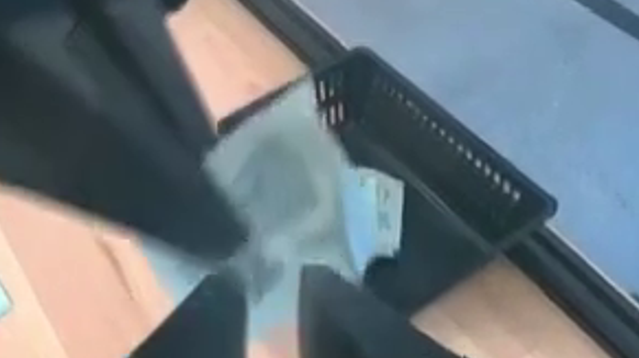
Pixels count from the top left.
Q1. Let me know the depth of the black tray located at (431,163).
A1. 17.5 inches

Q2. From the camera, how far is the spot at pixel (198,343)?
A2. 3.1 inches

Q3. what is distance of the spot at pixel (211,332) to the camera
A3. 3.2 inches

Q4. Of the spot at pixel (194,203) and the spot at pixel (40,332), is the latter farther from the camera? True or false?
A4. True

Q5. Could you estimate how far the spot at pixel (506,348) is from the camera?
A5. 15.5 inches

Q6. Say the depth of the spot at pixel (93,14).
A6. 5.6 inches

Q7. How much distance separates the camera from the spot at pixel (367,275)?
A7. 16.3 inches

